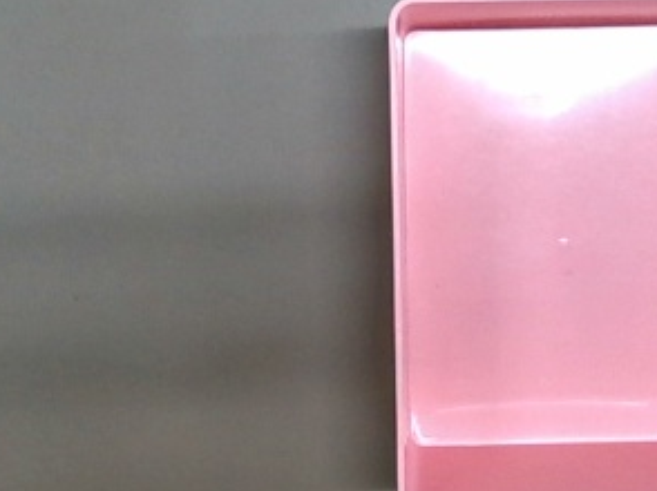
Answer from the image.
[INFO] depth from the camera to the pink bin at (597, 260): 602 mm
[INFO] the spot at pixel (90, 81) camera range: 603 mm
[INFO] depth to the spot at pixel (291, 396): 636 mm
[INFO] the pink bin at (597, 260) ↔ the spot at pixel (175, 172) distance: 302 mm
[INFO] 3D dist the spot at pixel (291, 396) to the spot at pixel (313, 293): 80 mm
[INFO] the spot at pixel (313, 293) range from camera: 620 mm
